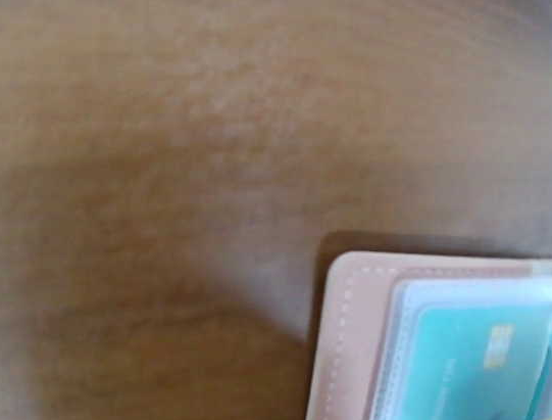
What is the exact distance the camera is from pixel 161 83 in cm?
7.2

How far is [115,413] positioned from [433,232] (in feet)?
0.251

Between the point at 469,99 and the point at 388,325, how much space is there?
55mm

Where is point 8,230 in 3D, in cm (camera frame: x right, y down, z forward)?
(-4.8, 0.2, 6.5)

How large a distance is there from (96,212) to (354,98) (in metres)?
0.053

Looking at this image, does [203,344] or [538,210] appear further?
[538,210]

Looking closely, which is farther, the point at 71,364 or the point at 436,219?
the point at 436,219

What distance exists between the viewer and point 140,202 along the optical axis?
72 millimetres

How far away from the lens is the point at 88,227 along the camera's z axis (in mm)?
70

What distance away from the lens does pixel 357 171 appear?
0.274 ft

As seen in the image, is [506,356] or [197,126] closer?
[197,126]

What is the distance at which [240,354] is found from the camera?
0.260 feet

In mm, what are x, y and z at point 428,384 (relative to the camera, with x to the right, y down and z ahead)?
(34, 39, 87)

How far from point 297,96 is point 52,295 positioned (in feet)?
0.189

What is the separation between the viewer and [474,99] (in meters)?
0.091

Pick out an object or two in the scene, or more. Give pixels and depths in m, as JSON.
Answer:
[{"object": "card holder", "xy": [341, 355], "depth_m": 0.083}]

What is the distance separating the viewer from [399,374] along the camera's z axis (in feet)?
0.278

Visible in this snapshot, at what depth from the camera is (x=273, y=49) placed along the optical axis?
0.252 feet
